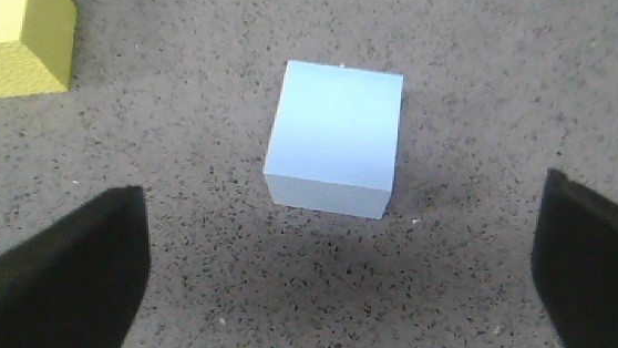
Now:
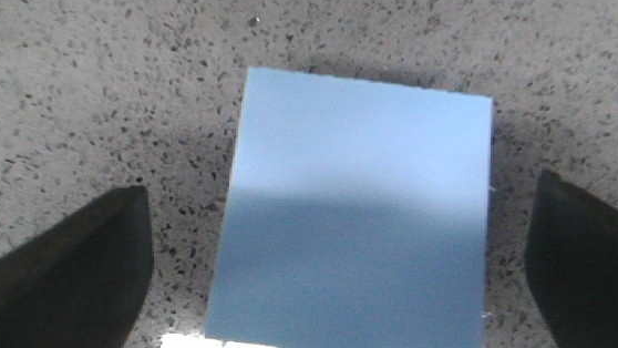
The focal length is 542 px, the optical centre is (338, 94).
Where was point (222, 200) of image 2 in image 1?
[264, 155]
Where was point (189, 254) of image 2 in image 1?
[245, 183]
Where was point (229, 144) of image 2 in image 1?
[270, 125]
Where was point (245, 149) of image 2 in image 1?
[285, 93]
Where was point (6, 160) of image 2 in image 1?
[144, 131]
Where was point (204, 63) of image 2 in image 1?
[257, 83]
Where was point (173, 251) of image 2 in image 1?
[235, 181]
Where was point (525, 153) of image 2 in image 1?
[440, 134]
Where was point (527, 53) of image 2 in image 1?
[442, 81]
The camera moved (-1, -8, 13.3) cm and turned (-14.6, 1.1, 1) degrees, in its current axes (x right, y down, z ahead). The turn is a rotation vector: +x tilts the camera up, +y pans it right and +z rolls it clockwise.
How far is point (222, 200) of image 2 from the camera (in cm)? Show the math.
In image 1: (264, 155)
Lens distortion: small
Without the rotation = (264, 155) rotated by (14.6, -1.1, -1) degrees = (253, 17)
Disparity in y = 17 − 200 = -183 px
Pixels from centre = 17 − 94 = -77 px
Depth = (focal length × move down − pixels from centre × move ahead) / disparity = (542 × (-8) − (-77) × 13.3) / (-183) = (-4336 − (-1024.1)) / (-183) = -3311.9 / (-183) = 18.1 cm
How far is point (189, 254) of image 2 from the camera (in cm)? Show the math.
In image 1: (245, 183)
Lens distortion: small
Without the rotation = (245, 183) rotated by (14.6, -1.1, -1) degrees = (235, 46)
Disparity in y = 46 − 254 = -208 px
Pixels from centre = 46 − 94 = -48 px
Depth = (focal length × move down − pixels from centre × move ahead) / disparity = (542 × (-8) − (-48) × 13.3) / (-208) = (-4336 − (-638.4)) / (-208) = -3697.6 / (-208) = 17.8 cm
